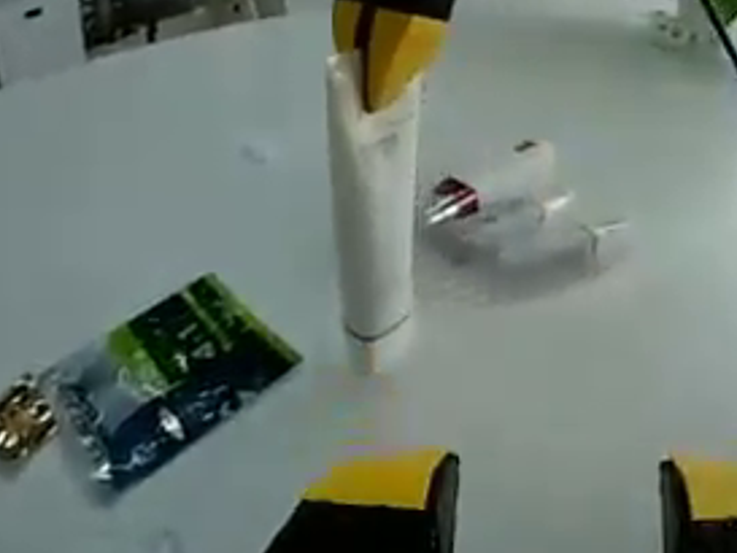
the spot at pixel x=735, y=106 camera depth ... 669 mm
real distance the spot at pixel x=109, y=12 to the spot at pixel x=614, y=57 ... 2992 mm
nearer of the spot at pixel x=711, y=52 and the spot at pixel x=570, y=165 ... The spot at pixel x=570, y=165
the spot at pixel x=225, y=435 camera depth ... 317 mm
